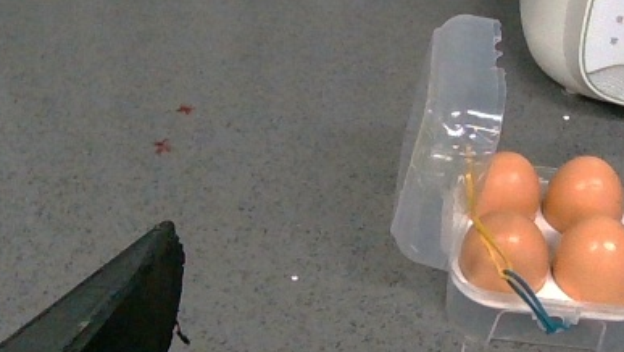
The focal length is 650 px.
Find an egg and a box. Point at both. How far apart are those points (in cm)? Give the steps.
Egg: pixel (597, 267), depth ≈ 28.8 cm
Box: pixel (453, 133), depth ≈ 24.9 cm
Difference in the image plane ≈ 9.2 cm
Depth difference = 28.8 - 24.9 = 3.9 cm
Distance = √(difference in the image plane² + depth difference²) = √(9.2² + 3.9²) = 10.0 cm
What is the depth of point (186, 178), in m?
0.410
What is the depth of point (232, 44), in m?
0.577
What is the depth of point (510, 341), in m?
0.311
